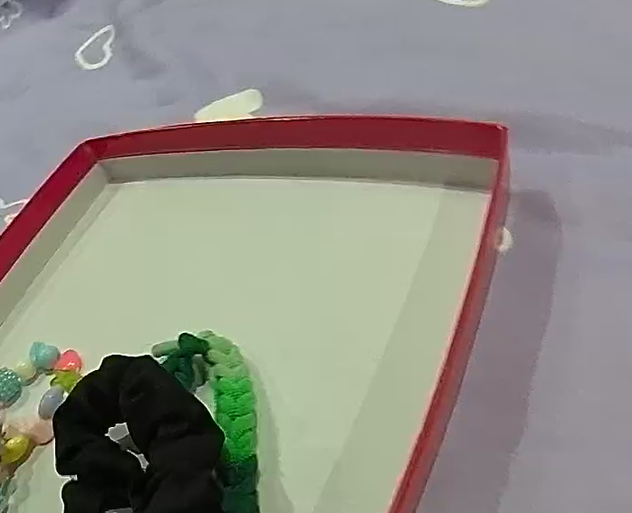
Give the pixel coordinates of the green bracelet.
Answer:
(238, 429)

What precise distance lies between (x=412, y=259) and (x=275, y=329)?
52 millimetres

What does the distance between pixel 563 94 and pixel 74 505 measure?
23.5 cm

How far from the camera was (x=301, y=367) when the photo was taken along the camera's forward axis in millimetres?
170

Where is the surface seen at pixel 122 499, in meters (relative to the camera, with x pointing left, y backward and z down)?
(0.048, -0.127, 0.062)

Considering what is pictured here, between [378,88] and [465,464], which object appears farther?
[378,88]

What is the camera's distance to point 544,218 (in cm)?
18.6

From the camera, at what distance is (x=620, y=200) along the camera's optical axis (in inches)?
7.03

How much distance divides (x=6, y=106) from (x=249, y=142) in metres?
0.238

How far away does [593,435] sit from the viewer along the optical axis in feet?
0.432

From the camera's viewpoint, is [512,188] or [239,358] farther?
[512,188]

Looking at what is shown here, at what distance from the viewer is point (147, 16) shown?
34.0 centimetres

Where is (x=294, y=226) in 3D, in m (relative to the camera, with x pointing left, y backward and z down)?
(0.008, -0.216, -0.011)

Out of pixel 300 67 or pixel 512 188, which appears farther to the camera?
pixel 300 67

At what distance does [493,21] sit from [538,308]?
15.9 centimetres

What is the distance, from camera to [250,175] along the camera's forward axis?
0.812ft

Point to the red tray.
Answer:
(433, 402)

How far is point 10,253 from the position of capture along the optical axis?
0.239m

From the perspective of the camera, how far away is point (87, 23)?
0.368m
